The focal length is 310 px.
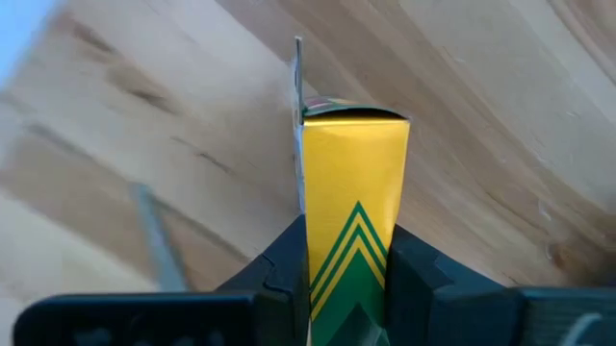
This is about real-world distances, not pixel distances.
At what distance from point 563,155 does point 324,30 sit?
14.2cm

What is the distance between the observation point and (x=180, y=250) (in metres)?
0.167

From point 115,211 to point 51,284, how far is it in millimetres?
58

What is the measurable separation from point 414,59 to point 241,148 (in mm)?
94

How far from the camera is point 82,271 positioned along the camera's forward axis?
6.54 inches

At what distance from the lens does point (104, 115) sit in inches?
5.75

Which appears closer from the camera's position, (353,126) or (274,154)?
(353,126)

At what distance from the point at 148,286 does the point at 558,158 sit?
23.4 cm

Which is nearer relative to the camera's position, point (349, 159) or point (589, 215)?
point (349, 159)

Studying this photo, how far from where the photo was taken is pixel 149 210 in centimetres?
16.0

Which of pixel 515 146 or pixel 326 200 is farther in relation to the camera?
pixel 515 146

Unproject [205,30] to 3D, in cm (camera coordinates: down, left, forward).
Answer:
(-6.5, 4.9, 13.9)

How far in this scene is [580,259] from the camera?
0.184 metres

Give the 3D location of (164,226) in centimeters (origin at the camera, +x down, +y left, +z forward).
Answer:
(2.7, 7.8, 16.2)

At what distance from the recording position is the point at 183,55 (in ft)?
0.464

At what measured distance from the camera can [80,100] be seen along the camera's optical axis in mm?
144

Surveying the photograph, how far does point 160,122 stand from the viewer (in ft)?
0.487
